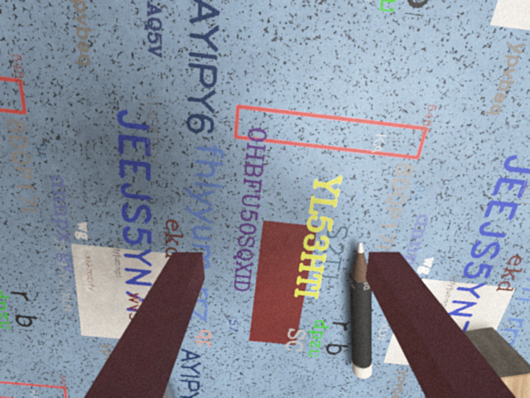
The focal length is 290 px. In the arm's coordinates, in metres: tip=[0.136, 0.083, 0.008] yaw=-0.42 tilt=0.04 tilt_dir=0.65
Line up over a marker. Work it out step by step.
Marker: pixel (360, 317)
Spot straight below the gripper: (279, 218)
Offset right in the picture ≈ 0.045 m
Offset up in the picture ≈ -0.055 m
Picture right, in the arm's axes = (cos(yaw), sin(yaw)) = (cos(-0.42), sin(-0.42)) = (0.913, -0.408)
Picture up, in the arm's axes = (-sin(yaw), cos(yaw)) = (0.408, 0.913)
Move = offset right · picture right + offset up · picture up = 0.045 · (0.913, -0.408) + (-0.055) · (0.408, 0.913) = (0.019, -0.069) m
Goal = tip + move = (0.136, 0.083) + (0.019, -0.069) = (0.155, 0.014) m
Length of the move = √(0.019² + (-0.069)²) = 0.072 m
Lined up before the move (within 0.02 m)? 0.072 ≥ 0.02, so no
